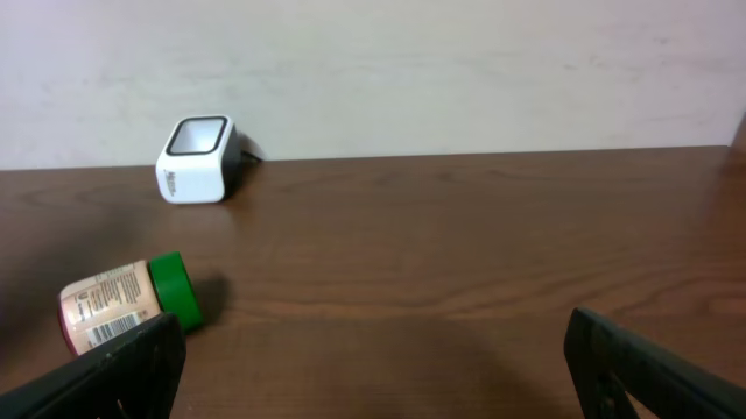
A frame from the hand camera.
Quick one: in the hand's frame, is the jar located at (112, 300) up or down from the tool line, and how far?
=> 0.096 meters down
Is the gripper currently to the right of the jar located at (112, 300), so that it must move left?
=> yes
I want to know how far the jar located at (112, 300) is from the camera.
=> approx. 0.260 meters
